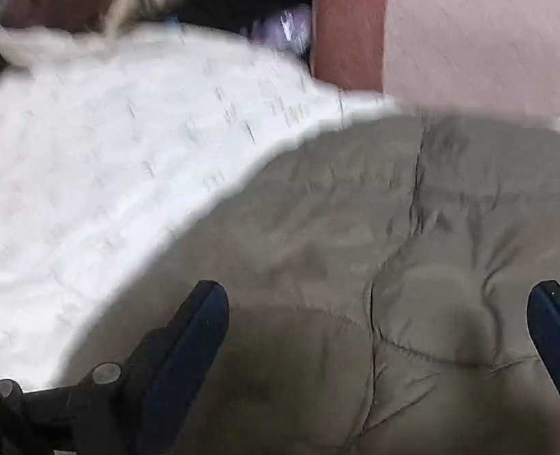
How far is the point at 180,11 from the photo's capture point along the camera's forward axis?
0.546 m

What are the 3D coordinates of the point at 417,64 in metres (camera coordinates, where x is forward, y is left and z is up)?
(0.427, -0.151, 0.183)

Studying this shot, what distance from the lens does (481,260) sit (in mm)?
155

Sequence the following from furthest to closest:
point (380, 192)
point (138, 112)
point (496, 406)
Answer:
1. point (138, 112)
2. point (380, 192)
3. point (496, 406)

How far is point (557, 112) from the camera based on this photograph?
38.7 cm

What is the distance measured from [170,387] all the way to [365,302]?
0.089 metres

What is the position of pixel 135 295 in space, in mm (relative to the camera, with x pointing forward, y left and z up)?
(188, 69, -32)

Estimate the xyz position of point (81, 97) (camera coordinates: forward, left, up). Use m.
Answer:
(0.482, 0.264, 0.153)

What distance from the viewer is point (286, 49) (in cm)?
53.2

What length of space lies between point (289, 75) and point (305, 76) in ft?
0.088

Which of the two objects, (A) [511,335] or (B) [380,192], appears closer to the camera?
(A) [511,335]

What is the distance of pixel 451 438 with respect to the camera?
0.357 ft

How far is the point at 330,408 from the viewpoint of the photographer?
12.6 cm

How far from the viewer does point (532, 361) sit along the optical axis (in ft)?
0.388

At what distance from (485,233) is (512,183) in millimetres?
39

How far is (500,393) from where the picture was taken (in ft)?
0.373

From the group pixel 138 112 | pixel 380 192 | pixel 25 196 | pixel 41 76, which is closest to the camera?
pixel 380 192

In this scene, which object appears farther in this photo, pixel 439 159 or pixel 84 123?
pixel 84 123

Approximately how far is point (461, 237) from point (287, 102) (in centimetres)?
32.5

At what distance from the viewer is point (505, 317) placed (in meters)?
0.133

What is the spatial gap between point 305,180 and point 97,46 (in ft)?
1.557

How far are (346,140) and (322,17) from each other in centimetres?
30.6

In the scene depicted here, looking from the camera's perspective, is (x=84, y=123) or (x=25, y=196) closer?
(x=25, y=196)
